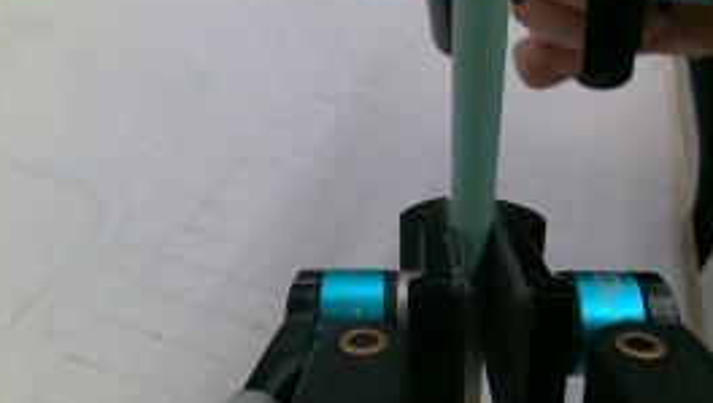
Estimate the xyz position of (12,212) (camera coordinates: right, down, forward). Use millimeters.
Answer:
(-162, 5, 292)

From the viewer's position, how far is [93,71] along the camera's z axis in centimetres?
39.0

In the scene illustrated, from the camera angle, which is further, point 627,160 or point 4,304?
point 627,160

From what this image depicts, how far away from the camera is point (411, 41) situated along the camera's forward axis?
1.498ft

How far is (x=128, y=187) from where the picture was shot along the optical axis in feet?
1.01

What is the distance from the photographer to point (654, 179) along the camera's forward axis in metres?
0.34

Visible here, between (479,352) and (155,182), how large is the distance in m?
0.25

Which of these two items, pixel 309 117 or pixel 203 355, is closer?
pixel 203 355

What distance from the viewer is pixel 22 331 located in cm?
24.1

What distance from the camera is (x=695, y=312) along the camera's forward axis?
267 millimetres

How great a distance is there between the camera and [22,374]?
227mm

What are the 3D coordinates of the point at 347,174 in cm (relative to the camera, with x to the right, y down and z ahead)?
(-0.4, -1.5, 32.7)

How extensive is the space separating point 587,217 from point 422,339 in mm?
263

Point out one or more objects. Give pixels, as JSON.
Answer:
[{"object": "utensil handle", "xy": [476, 101]}]

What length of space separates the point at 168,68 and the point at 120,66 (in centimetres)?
3.0

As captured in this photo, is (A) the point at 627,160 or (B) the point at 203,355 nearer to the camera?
(B) the point at 203,355

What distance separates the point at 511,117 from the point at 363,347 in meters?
0.34

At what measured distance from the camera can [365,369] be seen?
6.3 centimetres
